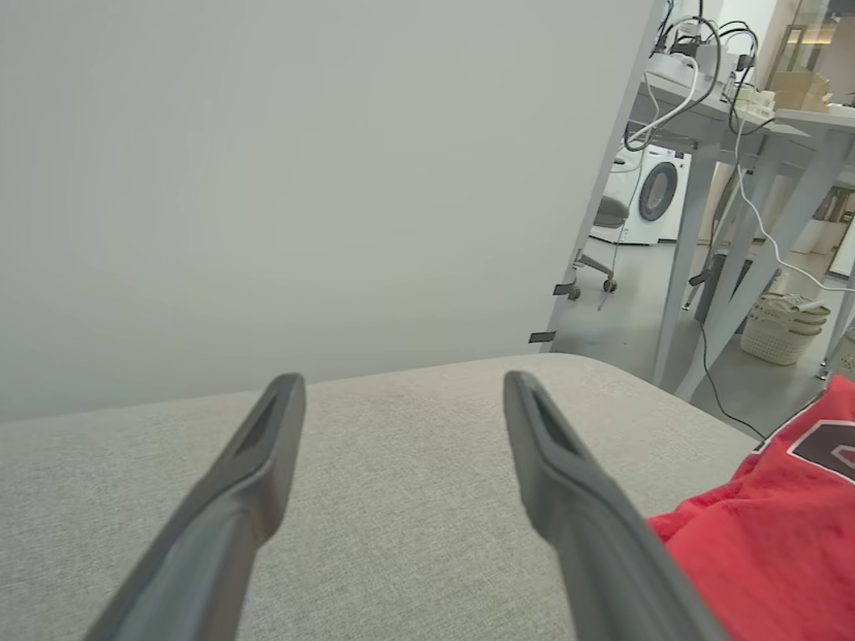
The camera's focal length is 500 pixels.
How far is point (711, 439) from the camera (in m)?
0.494
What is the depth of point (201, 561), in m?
0.066
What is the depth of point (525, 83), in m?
0.672
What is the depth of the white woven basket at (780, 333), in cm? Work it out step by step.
Physical size ~ 26.7 cm
Endpoints: (769, 361), (797, 295)
Size in pixels = sqrt((797 - 769)**2 + (361 - 295)**2) = 72 px
Depth = focal length * physical size / size in pixels = 500 * 26.7 / 72 = 185.4 cm
